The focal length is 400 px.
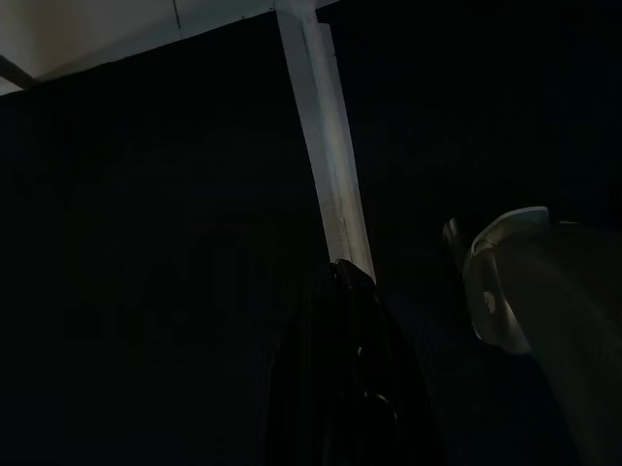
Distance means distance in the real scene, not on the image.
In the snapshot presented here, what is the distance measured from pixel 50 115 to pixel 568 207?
2.584ft

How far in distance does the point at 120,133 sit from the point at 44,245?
0.231 m

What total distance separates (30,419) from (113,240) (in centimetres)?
35.8

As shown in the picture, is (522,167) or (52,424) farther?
(52,424)

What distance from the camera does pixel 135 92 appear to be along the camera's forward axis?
1.992 feet

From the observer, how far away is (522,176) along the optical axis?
514mm

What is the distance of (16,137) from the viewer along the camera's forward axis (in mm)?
650

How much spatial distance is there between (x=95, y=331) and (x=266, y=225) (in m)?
0.345

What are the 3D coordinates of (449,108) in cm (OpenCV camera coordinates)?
(18.3, -16.9, 52.5)

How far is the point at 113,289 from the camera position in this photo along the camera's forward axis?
63.4 centimetres

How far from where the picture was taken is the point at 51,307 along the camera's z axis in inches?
25.84

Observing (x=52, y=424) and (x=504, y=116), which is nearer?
(x=504, y=116)

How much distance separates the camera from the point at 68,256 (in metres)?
0.645

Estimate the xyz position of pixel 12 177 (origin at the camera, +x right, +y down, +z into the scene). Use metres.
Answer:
(-0.502, -0.096, 0.655)

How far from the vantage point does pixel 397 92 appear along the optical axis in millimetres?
536

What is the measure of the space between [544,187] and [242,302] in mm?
448

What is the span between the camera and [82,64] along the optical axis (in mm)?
623

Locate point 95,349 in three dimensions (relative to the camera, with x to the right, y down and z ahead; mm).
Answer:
(-359, 190, 649)

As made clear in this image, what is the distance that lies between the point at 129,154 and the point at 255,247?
9.76 inches

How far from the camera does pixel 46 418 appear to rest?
26.46 inches
